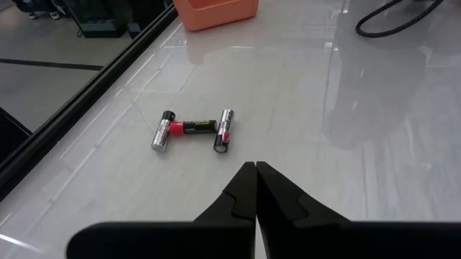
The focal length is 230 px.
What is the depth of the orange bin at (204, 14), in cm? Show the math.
True size ≈ 13.0 cm
Edges: (178, 15), (254, 15)
Size in the image = 254 - 178 = 76 px
Depth = focal length × true size / size in the image = 230 × 13.0 / 76 = 39.3 cm
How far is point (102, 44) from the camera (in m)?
2.368
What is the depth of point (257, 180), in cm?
8.4
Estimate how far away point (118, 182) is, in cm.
22.4
